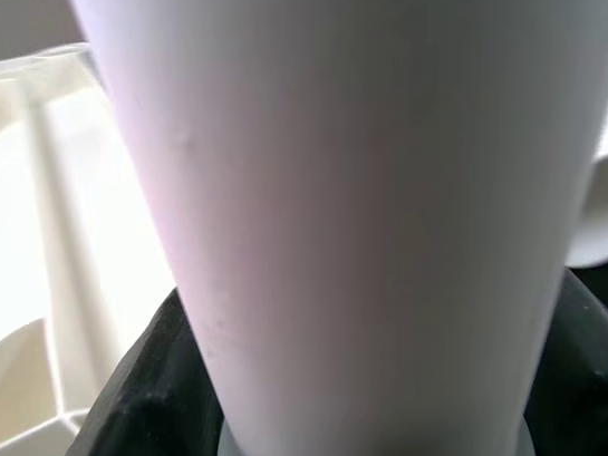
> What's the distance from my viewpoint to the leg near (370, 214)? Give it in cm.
5.2 cm
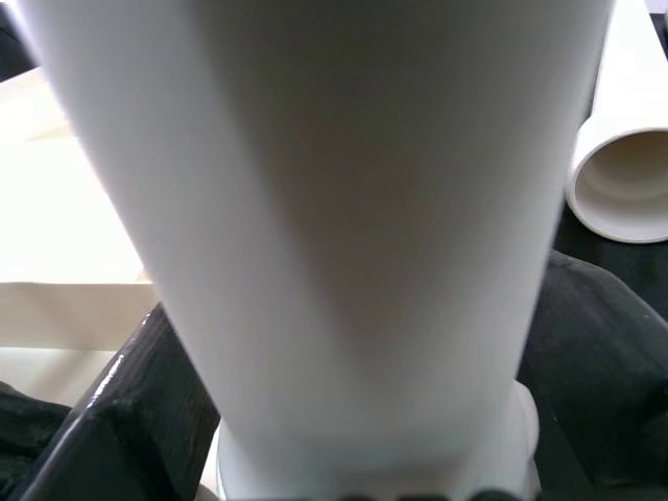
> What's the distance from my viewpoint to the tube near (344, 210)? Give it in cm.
4.6 cm
